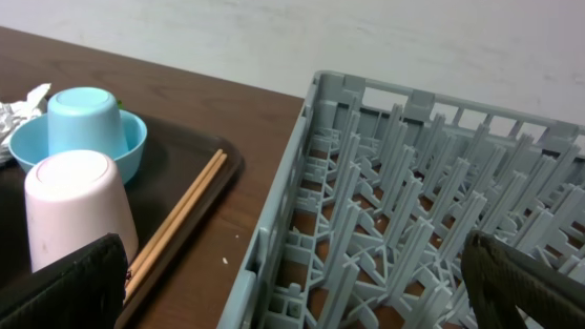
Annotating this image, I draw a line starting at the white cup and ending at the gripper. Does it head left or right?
right
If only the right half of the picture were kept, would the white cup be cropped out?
yes
